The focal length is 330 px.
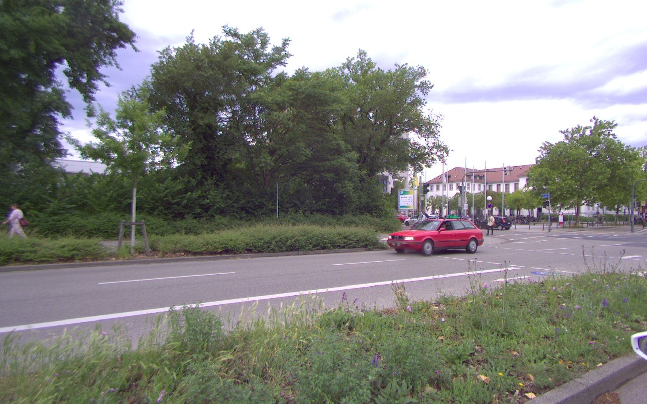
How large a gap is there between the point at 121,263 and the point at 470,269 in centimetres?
983

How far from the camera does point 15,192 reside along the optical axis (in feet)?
46.3

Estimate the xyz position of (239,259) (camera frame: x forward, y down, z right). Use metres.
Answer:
(10.83, 1.71, -2.83)

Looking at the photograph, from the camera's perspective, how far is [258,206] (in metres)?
20.6

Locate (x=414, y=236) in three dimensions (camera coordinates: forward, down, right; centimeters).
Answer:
(1300, 122, 349)

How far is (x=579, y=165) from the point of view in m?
39.1

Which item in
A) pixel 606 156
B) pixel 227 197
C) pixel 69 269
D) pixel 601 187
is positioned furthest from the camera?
pixel 601 187

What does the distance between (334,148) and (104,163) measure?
1683 cm

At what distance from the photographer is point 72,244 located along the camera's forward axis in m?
9.81

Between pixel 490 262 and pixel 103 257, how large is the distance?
1166cm

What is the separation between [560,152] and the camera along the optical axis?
43.0 m

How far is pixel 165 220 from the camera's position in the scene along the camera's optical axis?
17.6 metres

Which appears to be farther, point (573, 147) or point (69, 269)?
point (573, 147)

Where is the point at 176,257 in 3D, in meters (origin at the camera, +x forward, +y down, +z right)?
(10.77, 1.66, -4.86)

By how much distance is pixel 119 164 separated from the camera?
10.7 meters

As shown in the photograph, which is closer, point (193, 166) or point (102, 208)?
point (102, 208)

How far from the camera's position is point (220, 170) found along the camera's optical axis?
21107mm

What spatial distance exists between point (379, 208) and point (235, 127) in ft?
39.2

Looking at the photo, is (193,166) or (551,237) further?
(551,237)

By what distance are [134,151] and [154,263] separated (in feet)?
11.5

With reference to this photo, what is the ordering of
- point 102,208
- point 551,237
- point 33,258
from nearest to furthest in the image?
point 33,258
point 102,208
point 551,237

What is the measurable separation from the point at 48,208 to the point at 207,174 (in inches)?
314

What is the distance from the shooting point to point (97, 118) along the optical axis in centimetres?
1044
